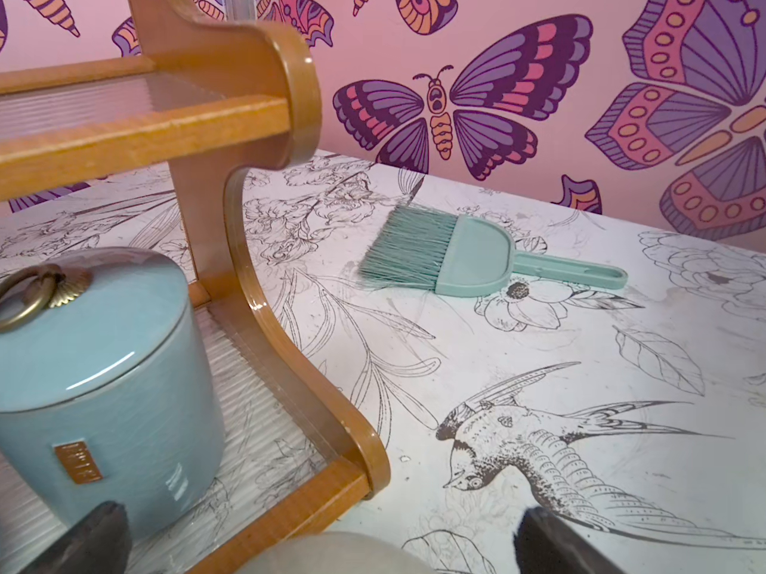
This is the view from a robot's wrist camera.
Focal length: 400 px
What side-to-side motion aligns the claw with the pale green tea canister seen at 75,363?
Left 7.5 cm
Is the pale green tea canister seen at 75,363 still farther away than 8 cm along the line the tool tip is pointing?
No
In the image, to point at the pale green tea canister seen at 75,363, up or down for the end effector?
Up
